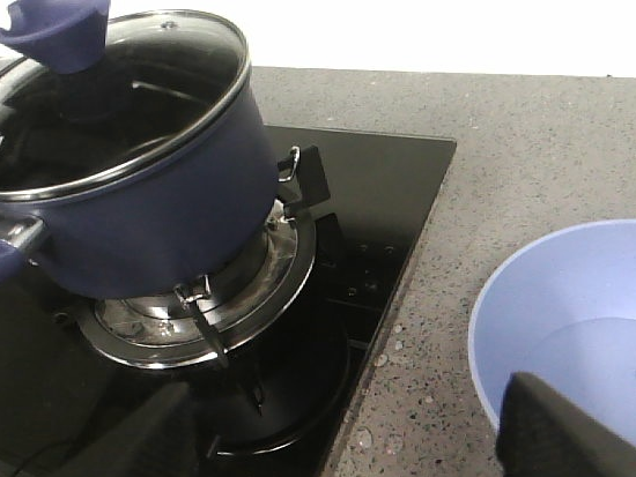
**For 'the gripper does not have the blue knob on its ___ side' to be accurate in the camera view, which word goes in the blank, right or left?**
Right

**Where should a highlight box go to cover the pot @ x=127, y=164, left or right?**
Left

